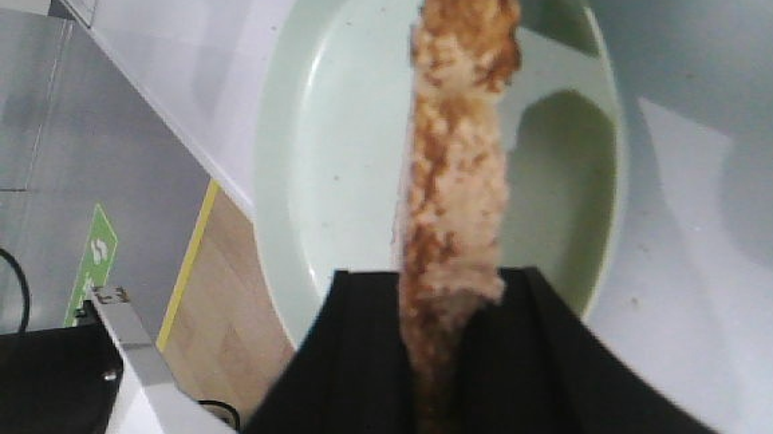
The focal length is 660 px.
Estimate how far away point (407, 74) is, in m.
0.26
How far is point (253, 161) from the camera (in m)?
0.30
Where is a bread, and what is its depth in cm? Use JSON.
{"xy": [465, 56], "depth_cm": 9.4}
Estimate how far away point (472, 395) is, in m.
0.09
